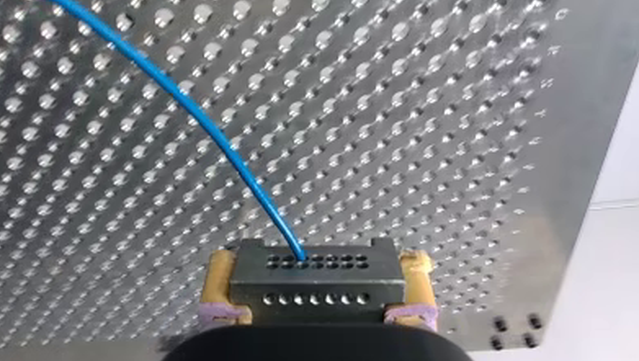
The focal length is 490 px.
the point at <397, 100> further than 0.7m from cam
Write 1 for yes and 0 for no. 0
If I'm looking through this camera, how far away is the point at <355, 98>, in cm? 28.5cm
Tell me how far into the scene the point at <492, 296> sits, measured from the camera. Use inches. 16.0in
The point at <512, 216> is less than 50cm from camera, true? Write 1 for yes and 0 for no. 1
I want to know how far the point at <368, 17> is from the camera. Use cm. 25.6cm
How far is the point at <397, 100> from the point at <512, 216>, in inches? 5.1in
